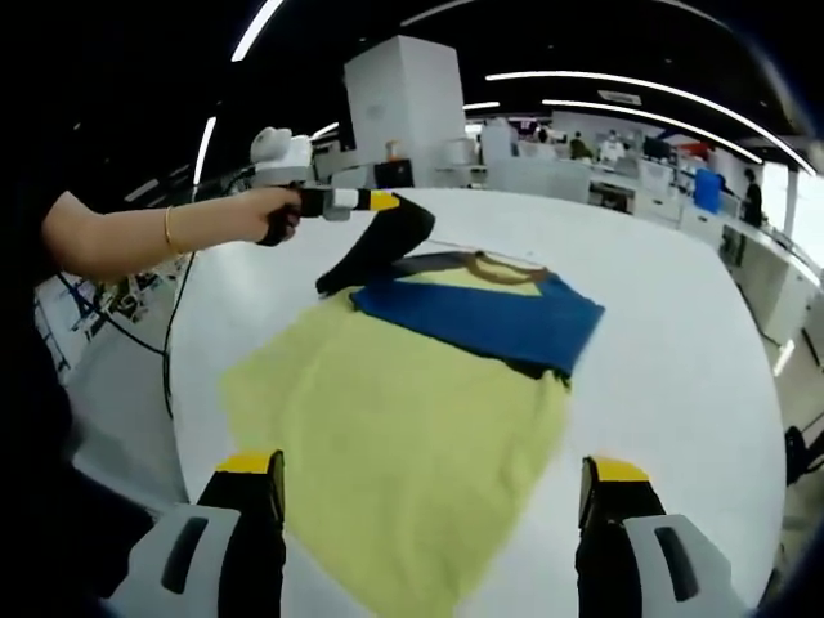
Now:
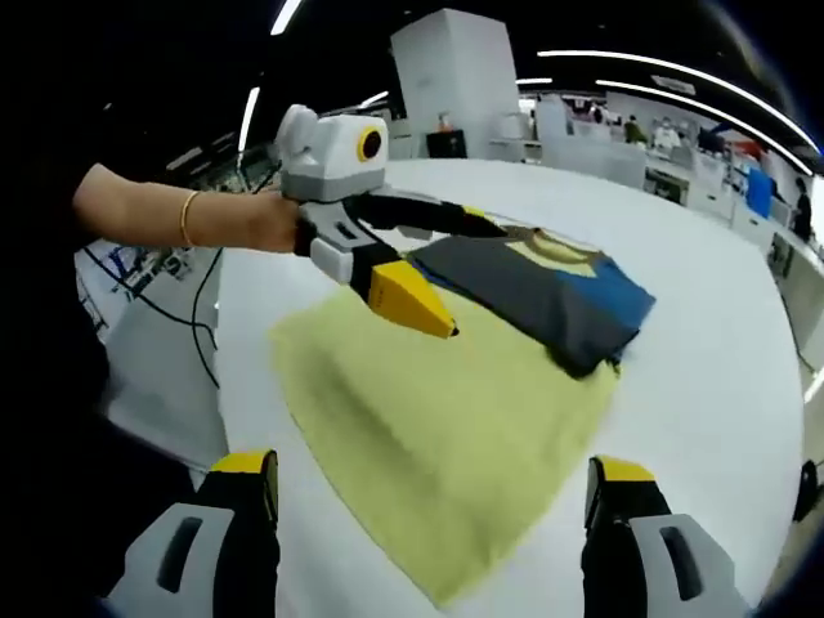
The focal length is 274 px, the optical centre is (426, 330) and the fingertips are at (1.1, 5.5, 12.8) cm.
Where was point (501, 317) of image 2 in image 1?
[448, 343]
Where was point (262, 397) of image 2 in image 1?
[217, 440]
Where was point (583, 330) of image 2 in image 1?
[533, 346]
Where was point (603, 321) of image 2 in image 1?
[551, 335]
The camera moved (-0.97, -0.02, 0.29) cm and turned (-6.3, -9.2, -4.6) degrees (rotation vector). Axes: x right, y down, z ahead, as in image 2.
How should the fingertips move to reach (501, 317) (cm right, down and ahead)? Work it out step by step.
Match in image 1: (448, 343)
Lens distortion: small
Corrected for the turn = (448, 343) rotated by (6.3, 9.2, 4.6) degrees = (493, 316)
Shift in x = 493 - 501 = -8 px, too small to triangulate
Estimated depth ≈ 28.6 cm
Right of the camera ≈ 8.0 cm
Down from the camera ≈ -1.4 cm
From the fingertips = (right, down, depth) - fingertips = (8.0, -1.4, 28.6) - (1.1, 5.5, 12.8) = (6.9, -6.9, 15.8) cm
Between the fingers? no
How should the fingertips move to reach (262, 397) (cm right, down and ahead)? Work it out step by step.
Match in image 1: (217, 440)
Lens distortion: too large to triangulate
Estimated depth ≈ 25.5 cm
Right of the camera ≈ -18.1 cm
Down from the camera ≈ 7.3 cm
From the fingertips = (right, down, depth) - fingertips = (-18.1, 7.3, 25.5) - (1.1, 5.5, 12.8) = (-19.2, 1.8, 12.7) cm
Between the fingers? no
